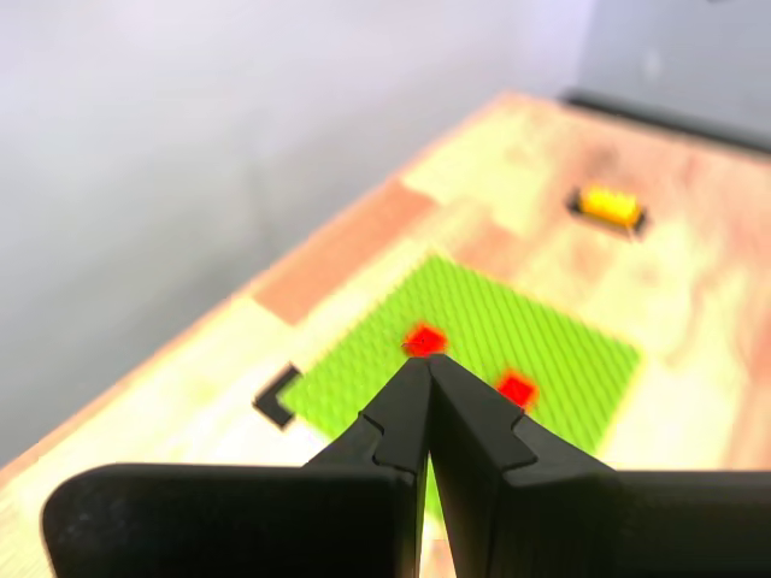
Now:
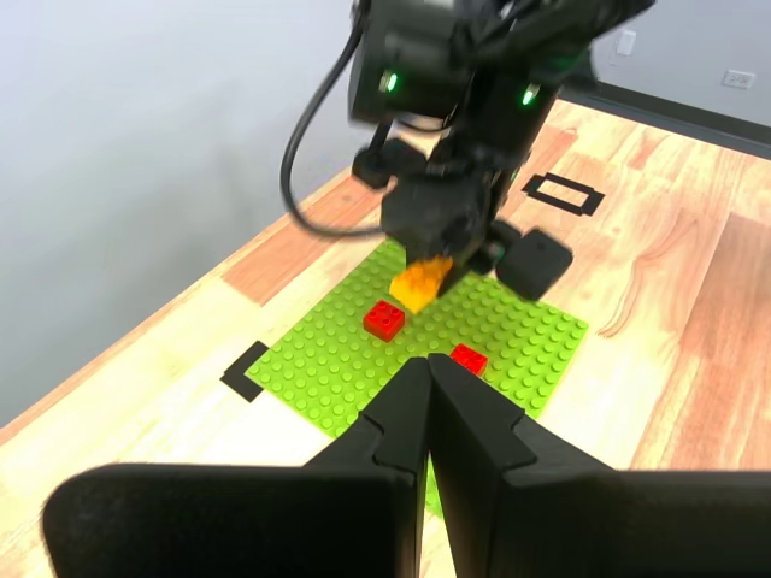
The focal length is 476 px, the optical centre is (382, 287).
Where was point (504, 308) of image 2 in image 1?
[553, 332]
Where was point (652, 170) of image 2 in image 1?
[703, 189]
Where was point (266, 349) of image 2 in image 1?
[300, 373]
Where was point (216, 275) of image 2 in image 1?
[246, 294]
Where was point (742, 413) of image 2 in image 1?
out of view
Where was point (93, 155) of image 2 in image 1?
[125, 175]
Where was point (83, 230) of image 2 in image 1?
[112, 249]
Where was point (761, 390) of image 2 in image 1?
out of view
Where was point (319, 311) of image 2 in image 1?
[356, 333]
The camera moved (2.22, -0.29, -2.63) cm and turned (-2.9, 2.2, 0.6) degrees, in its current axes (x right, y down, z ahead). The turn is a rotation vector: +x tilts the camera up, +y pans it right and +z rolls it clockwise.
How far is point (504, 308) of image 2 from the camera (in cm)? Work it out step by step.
Match in image 1: (553, 332)
Lens distortion: small
Without the rotation = (553, 332) rotated by (2.9, -2.2, -0.6) degrees = (532, 306)
Disparity in x = 532 − 504 = 28 px
Pixels from centre = 532 − 382 = 150 px
Depth = (focal length × move right − pixels from centre × move ahead) ÷ disparity = (476 × 2.22 − 150 × (-2.63)) ÷ 28 = (1056.72 − (-394.5)) ÷ 28 = 1451.22 ÷ 28 = 51.8 cm
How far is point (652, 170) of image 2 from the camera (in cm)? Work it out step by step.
Match in image 1: (703, 189)
Lens distortion: small
Without the rotation = (703, 189) rotated by (2.9, -2.2, -0.6) degrees = (679, 163)
Disparity in x = 679 − 652 = 27 px
Pixels from centre = 679 − 382 = 297 px
Depth = (focal length × move right − pixels from centre × move ahead) ÷ disparity = (476 × 2.22 − 297 × (-2.63)) ÷ 27 = (1056.72 − (-781.11)) ÷ 27 = 1837.83 ÷ 27 = 68.1 cm
